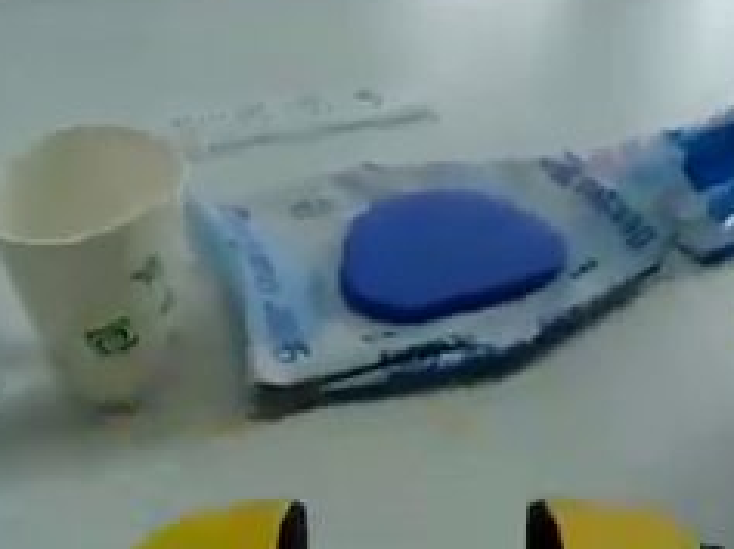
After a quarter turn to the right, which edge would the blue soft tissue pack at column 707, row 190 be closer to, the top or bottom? bottom
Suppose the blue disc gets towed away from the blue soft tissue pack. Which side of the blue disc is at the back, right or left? right
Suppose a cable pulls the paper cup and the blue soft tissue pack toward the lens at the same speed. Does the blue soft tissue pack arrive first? no
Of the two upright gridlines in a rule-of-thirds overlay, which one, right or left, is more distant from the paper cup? right
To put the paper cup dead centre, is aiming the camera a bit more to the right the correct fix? no
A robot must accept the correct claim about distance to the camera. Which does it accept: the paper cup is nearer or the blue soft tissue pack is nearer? the paper cup is nearer
